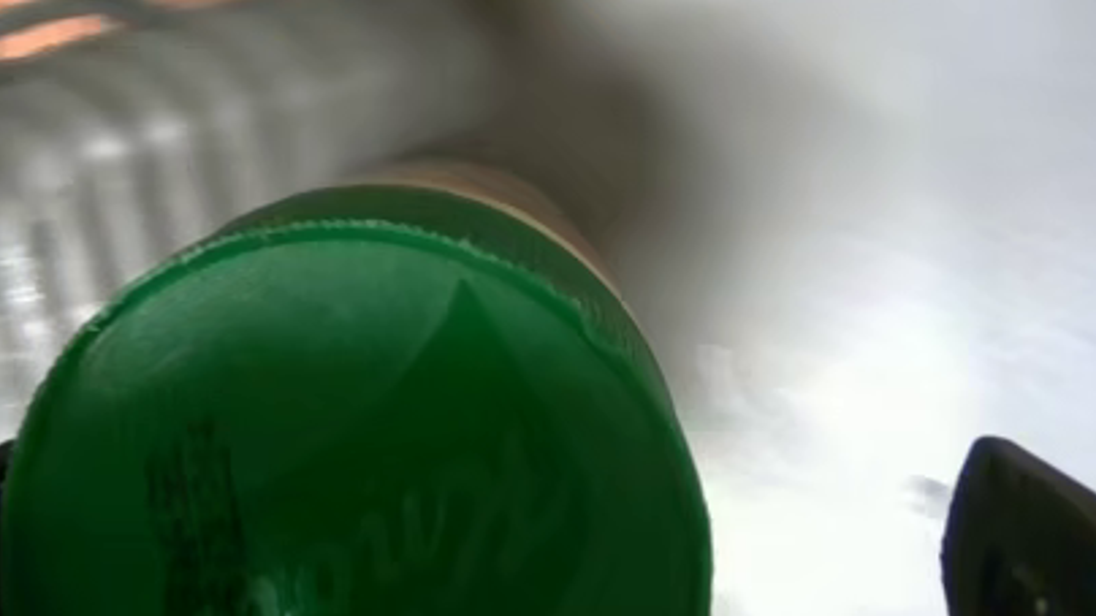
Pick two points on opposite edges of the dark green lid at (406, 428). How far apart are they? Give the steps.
Real span ≈ 5.7 cm
Opposite edges: (23, 428), (676, 428)
Span in pixels = 676 - 23 = 653 px
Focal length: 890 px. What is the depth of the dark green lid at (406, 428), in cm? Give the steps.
Distance from the camera = focal length · real span / span in pixels = 890 · 5.7 / 653 = 7.8 cm
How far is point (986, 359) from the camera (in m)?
0.156
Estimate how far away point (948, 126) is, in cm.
15.4
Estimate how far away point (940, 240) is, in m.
0.155
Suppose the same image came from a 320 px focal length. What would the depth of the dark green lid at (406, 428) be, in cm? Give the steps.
Distance from the camera = focal length · real span / span in pixels = 320 · 5.7 / 653 = 2.8 cm
